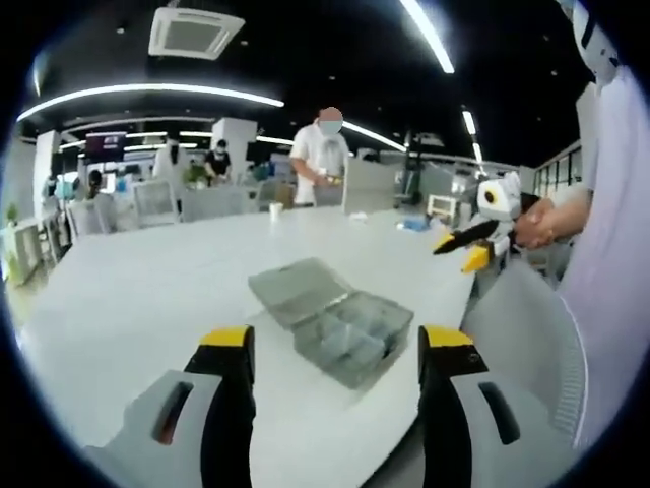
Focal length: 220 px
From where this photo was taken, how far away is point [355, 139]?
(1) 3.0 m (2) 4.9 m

2

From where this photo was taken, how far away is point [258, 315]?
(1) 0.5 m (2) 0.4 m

2

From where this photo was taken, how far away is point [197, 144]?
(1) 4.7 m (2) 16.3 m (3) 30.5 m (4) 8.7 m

1

